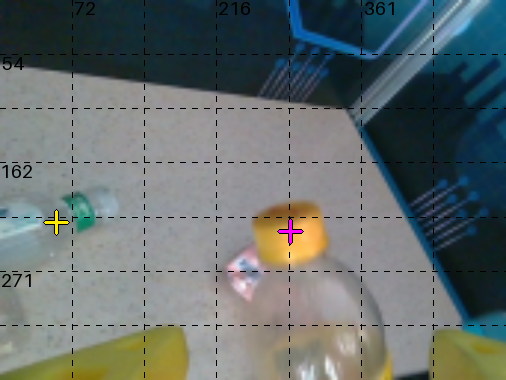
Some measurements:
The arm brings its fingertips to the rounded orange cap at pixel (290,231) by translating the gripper 0.007 m left, 0.001 m up and 0.057 m forward.
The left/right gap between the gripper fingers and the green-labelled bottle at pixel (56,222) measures 0.237 m left.
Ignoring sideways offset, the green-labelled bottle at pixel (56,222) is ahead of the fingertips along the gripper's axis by 0.229 m.
